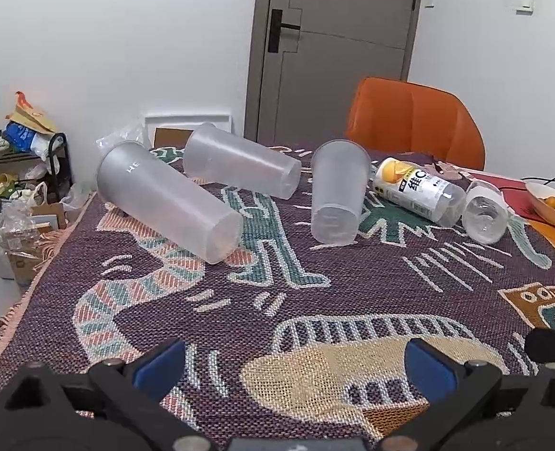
the surface at (314,13) vs the surface at (521,141), which is further away
The surface at (314,13).
Let me check the distance from the surface at (314,13) to the surface at (521,141).
114.0 cm.
Measure the surface at (316,66) to the surface at (112,219), straight line.
157.7 cm.
Give me the range from the camera to the surface at (316,66).
168.3 cm.
Tell me if the surface at (436,232) is beyond 30 cm from the camera.
Yes.
What's the depth of the surface at (112,219) in this frame?
38.6 cm.
